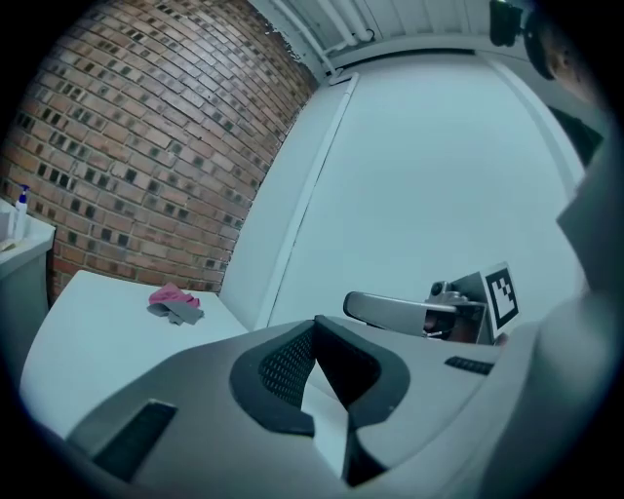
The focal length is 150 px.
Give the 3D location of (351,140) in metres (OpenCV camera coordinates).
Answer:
(0.167, -0.466, 0.538)

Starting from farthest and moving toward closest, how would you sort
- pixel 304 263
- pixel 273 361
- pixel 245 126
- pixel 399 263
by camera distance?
pixel 245 126 → pixel 304 263 → pixel 399 263 → pixel 273 361

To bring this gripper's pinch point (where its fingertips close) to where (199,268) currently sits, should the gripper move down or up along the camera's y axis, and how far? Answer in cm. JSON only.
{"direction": "down", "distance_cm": 4.4}

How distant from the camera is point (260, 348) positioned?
6.3cm

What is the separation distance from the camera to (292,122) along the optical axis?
854 millimetres

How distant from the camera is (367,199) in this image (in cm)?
43.4

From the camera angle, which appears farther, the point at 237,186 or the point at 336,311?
the point at 237,186

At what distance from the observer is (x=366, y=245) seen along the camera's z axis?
398 millimetres

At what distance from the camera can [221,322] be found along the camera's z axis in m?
0.457

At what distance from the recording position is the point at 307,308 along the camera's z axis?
431mm

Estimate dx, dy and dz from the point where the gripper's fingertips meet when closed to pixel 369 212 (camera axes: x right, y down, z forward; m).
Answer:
(0.161, -0.162, 0.308)

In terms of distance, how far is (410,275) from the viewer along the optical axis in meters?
0.319

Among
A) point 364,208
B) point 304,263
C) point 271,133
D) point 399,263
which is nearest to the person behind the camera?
point 399,263

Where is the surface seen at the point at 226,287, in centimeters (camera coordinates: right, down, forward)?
(-45.3, 20.1, 70.2)

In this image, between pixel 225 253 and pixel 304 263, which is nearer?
pixel 304 263

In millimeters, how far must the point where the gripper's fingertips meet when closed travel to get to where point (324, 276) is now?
327

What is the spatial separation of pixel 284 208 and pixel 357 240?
362 mm

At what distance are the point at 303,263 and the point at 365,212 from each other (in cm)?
25.3

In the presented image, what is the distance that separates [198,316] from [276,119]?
3.714ft

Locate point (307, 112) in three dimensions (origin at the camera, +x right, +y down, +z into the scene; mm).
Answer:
(-35, -986, 834)

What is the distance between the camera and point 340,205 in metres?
0.476

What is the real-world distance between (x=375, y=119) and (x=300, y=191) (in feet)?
1.606

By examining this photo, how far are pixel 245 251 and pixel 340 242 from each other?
49.0 cm

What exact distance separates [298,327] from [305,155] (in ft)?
2.537

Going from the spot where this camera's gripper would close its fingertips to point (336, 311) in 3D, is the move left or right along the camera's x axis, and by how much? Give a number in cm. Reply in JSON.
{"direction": "right", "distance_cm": 5.9}

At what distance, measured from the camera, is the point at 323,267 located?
0.445 metres

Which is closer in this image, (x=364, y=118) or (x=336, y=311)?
(x=336, y=311)
